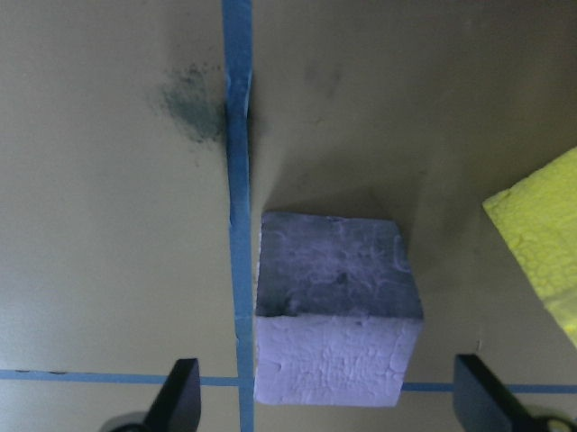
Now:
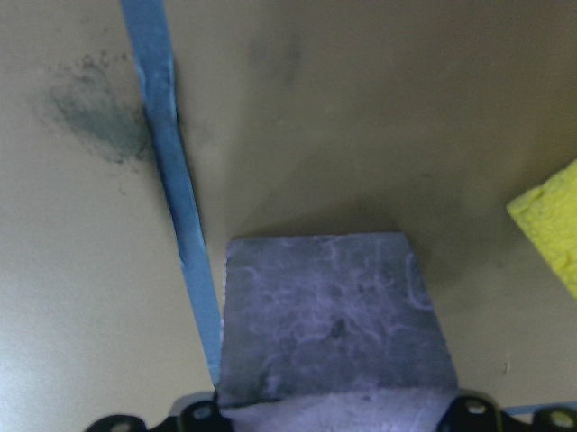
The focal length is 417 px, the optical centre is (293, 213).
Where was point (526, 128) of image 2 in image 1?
[499, 144]
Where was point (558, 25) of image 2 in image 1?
[523, 73]
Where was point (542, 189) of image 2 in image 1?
[509, 191]
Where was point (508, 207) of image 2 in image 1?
[484, 203]
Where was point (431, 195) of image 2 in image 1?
[425, 189]
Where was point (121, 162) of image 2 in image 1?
[201, 142]
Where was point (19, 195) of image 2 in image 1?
[121, 159]
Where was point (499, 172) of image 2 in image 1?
[477, 176]
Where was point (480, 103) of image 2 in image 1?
[465, 122]
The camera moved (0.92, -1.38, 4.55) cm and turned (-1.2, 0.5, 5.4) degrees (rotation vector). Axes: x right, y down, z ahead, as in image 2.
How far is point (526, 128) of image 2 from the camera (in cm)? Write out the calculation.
In image 1: (499, 144)
Lens distortion: small
Without the rotation = (499, 144) rotated by (1.2, -0.5, -5.4) degrees = (488, 116)
Shift in x = 488 - 526 = -38 px
Pixels from centre = 488 - 293 = 195 px
Depth = (focal length * move right - pixels from centre * move ahead) / shift = (417 * 0.92 - 195 * 4.55) / (-38) = (383.64 - 887.25) / (-38) = -503.61 / (-38) = 13.3 cm
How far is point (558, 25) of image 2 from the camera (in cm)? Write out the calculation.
In image 1: (523, 73)
Lens distortion: small
Without the rotation = (523, 73) rotated by (1.2, -0.5, -5.4) degrees = (505, 43)
Shift in x = 505 - 558 = -53 px
Pixels from centre = 505 - 293 = 212 px
Depth = (focal length * move right - pixels from centre * move ahead) / shift = (417 * 0.92 - 212 * 4.55) / (-53) = (383.64 - 964.6) / (-53) = -580.96 / (-53) = 11.0 cm
